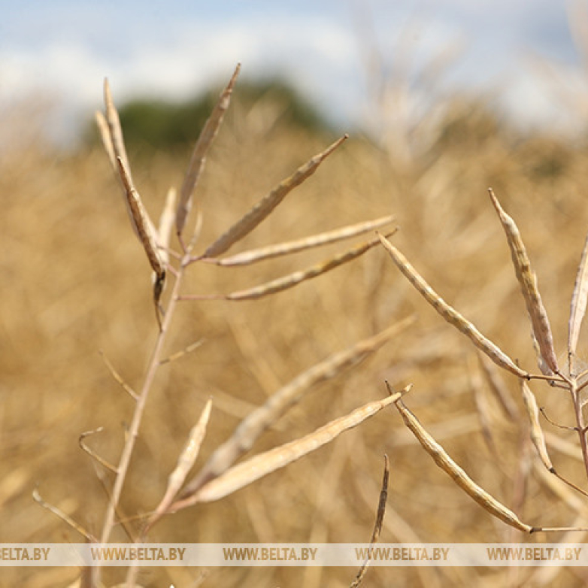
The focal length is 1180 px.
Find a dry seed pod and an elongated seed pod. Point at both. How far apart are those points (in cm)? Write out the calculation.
Dry seed pod: pixel (287, 401), depth: about 28.5 cm
Elongated seed pod: pixel (529, 290), depth: about 27.4 cm
Difference in the image plane: about 6.4 cm
Depth difference = 28.5 - 27.4 = 1.1 cm
Distance = sqrt(difference in the image plane^2 + depth difference^2) = sqrt(6.4^2 + 1.1^2) = 6.5 cm
